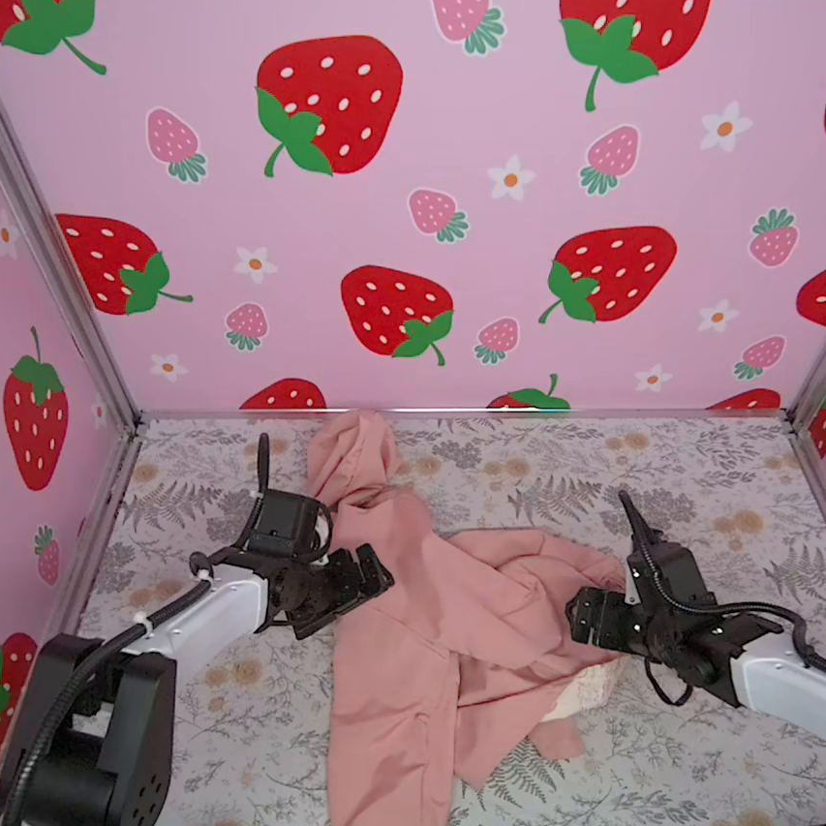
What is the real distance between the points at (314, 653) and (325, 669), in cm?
3.1
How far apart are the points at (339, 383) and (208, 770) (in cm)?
65.5
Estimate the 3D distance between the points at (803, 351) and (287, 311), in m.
0.85
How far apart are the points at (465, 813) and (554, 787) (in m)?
0.11
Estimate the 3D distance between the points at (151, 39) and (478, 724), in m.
0.89
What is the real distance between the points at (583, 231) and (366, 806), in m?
0.82
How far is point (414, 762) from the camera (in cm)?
84.6
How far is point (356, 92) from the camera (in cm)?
86.5
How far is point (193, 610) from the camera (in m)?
0.57
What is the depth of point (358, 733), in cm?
88.1
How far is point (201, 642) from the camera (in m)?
0.57
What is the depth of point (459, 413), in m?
1.26
